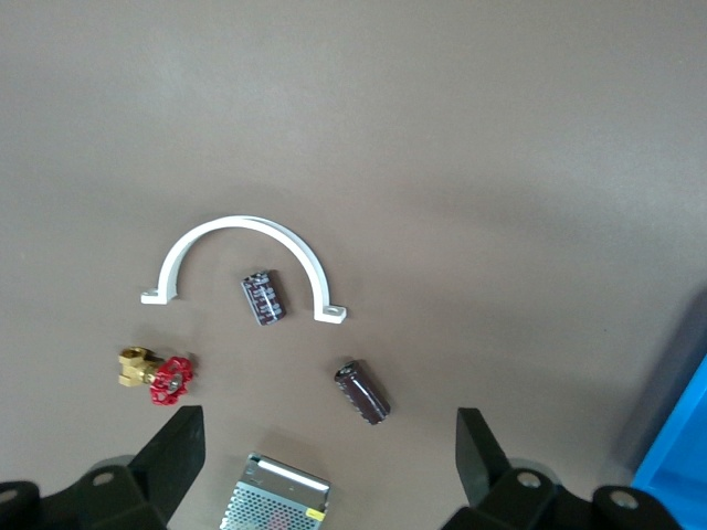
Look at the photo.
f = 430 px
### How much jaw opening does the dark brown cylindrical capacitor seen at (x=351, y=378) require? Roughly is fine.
0.03 metres

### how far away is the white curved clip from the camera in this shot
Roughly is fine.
0.41 metres

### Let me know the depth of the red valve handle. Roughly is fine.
0.43 metres

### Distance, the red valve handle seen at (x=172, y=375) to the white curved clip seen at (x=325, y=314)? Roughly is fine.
0.17 metres

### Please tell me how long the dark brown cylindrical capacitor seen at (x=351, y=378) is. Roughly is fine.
0.07 metres

